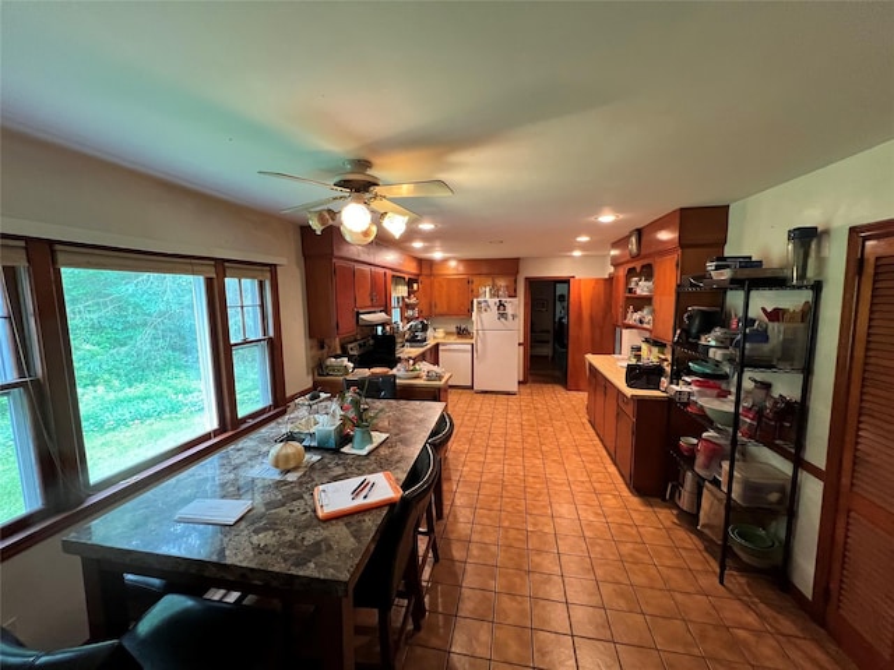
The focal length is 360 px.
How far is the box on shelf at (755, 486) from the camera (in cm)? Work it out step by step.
Edge pixels: (721, 483), (790, 483)
Real size ≈ 39.1 cm
Apparent size = 790 - 721 = 69 px
Distance from the camera = focal length * real size / apparent size = 360 * 39.1 / 69 = 204.0 cm
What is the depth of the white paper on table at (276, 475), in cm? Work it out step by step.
Edge pixels: (248, 472), (318, 460)
Real size ≈ 33.5 cm
Apparent size = sqrt((318 - 248)^2 + (472 - 460)^2) = 71 px
Distance from the camera = focal length * real size / apparent size = 360 * 33.5 / 71 = 169.9 cm
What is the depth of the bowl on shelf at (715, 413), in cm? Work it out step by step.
Edge pixels: (698, 404), (734, 404)
Real size ≈ 22.1 cm
Apparent size = 734 - 698 = 36 px
Distance from the camera = focal length * real size / apparent size = 360 * 22.1 / 36 = 221.0 cm
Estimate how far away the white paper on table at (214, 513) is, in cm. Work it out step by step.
Edge pixels: (179, 510), (246, 513)
Real size ≈ 25.7 cm
Apparent size = sqrt((246 - 179)^2 + (513 - 510)^2) = 67 px
Distance from the camera = focal length * real size / apparent size = 360 * 25.7 / 67 = 138.1 cm
